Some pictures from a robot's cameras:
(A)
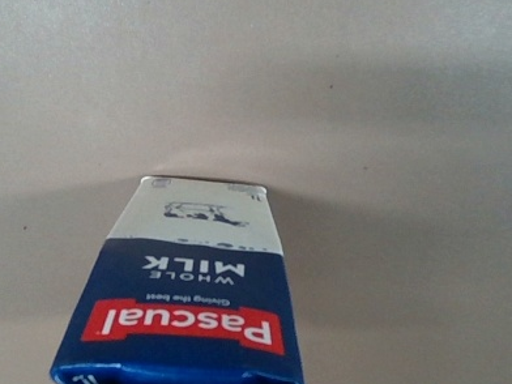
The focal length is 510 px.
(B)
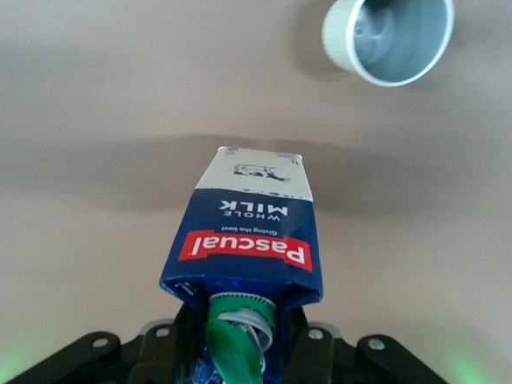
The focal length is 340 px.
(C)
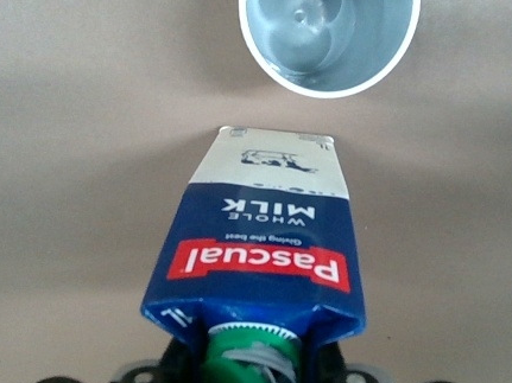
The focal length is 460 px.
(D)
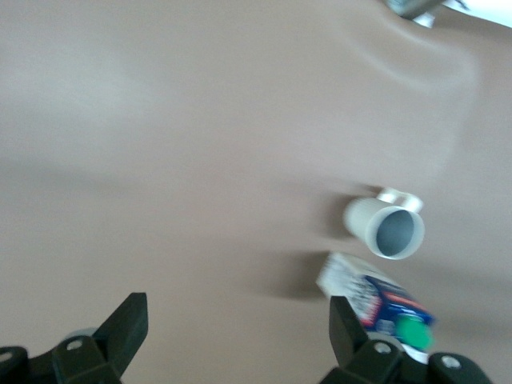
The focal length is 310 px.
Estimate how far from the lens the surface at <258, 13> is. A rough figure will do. Close to 48 centimeters.
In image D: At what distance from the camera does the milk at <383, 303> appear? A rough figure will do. Roughly 39 centimeters.
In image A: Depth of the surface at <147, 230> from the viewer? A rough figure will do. 19 centimeters or so.
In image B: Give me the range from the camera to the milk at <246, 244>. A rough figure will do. Approximately 14 centimeters.
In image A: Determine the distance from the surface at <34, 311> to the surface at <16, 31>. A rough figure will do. Roughly 18 centimeters in a straight line.
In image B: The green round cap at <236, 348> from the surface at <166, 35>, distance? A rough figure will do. The distance is about 31 centimeters.
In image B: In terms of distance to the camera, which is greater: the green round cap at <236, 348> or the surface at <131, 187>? The surface at <131, 187>, I'd say.
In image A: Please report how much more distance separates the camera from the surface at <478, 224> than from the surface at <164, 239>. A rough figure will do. 14 centimeters behind.
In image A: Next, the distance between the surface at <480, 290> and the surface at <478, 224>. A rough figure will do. The distance is about 5 centimeters.
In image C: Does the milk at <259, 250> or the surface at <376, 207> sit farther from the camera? That would be the surface at <376, 207>.
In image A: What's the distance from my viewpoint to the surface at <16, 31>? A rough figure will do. The camera is 28 centimeters from the surface at <16, 31>.
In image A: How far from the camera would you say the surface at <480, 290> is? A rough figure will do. Somewhere near 34 centimeters.
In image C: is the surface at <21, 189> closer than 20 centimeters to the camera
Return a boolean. False
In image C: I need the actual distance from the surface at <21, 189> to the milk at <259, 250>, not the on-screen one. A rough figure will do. About 23 centimeters apart.
